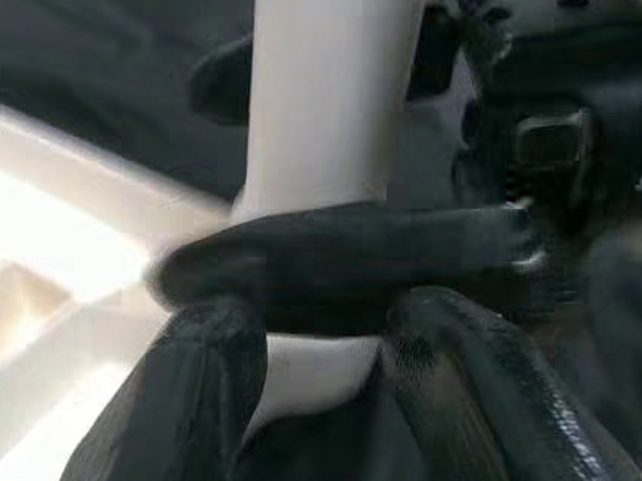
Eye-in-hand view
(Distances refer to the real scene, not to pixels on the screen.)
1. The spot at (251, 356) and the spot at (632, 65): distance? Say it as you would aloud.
Eighty-eight millimetres.
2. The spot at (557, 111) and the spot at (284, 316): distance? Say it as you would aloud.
Sixty-four millimetres.
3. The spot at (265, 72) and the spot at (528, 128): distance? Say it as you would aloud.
Fifty-five millimetres.
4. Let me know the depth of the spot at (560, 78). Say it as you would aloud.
One hundred twenty millimetres.
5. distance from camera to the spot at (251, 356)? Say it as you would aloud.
Ninety-one millimetres.
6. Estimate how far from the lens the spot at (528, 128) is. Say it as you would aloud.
One hundred twenty-one millimetres.
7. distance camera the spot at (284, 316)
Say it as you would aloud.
One hundred nine millimetres.
